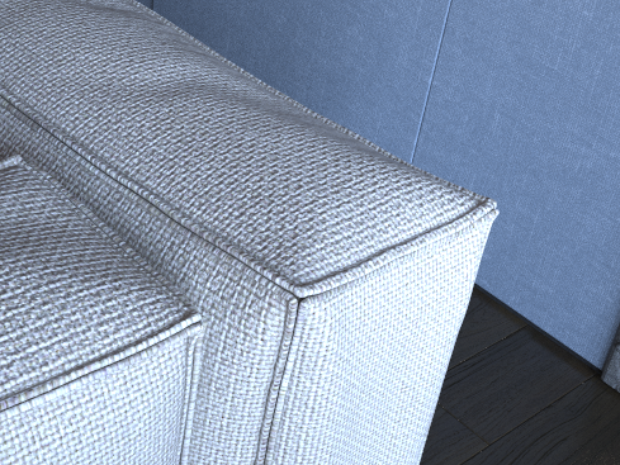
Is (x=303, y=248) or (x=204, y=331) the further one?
(x=303, y=248)

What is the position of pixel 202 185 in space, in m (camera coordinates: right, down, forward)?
(-0.09, -0.04, 0.96)

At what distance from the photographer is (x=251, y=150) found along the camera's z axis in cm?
99

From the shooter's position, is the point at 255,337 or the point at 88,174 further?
the point at 88,174

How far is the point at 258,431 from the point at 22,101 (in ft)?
1.28

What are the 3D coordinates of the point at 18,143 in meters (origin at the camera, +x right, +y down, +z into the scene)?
(-0.27, -0.08, 1.05)

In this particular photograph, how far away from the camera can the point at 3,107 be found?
1.08 m

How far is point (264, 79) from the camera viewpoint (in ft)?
7.53

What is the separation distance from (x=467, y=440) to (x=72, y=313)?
1037 millimetres

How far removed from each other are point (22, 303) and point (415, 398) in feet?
1.34

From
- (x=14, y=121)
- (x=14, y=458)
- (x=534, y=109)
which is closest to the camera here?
(x=14, y=458)

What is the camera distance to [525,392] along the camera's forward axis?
5.99ft

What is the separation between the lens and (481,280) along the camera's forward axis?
202 cm

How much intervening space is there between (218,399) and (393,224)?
205mm

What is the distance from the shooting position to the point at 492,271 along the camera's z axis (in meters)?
1.99

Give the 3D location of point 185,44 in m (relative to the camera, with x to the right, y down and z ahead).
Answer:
(-0.13, -0.20, 1.20)

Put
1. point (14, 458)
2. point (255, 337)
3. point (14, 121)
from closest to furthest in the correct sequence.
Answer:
1. point (14, 458)
2. point (255, 337)
3. point (14, 121)

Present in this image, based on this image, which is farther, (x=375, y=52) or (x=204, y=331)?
(x=375, y=52)

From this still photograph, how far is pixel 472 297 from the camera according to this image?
2.02 meters

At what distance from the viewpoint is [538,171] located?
1854mm

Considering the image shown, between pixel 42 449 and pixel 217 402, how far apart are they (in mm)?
200

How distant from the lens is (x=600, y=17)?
168 centimetres

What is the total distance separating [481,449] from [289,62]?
0.90 meters
